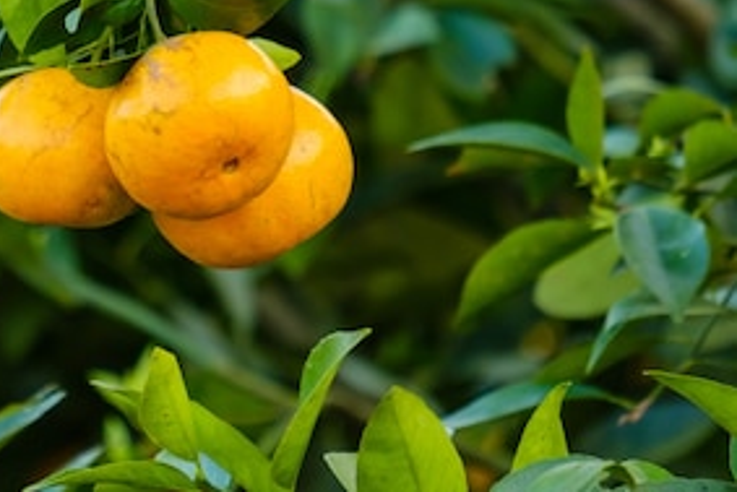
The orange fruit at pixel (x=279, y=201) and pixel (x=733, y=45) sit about 496 millimetres from each other.
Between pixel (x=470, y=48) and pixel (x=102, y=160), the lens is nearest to pixel (x=102, y=160).
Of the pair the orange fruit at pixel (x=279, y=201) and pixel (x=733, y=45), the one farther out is pixel (x=733, y=45).
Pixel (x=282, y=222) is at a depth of 896 millimetres.
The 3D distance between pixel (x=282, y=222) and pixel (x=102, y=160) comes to 54 millimetres.
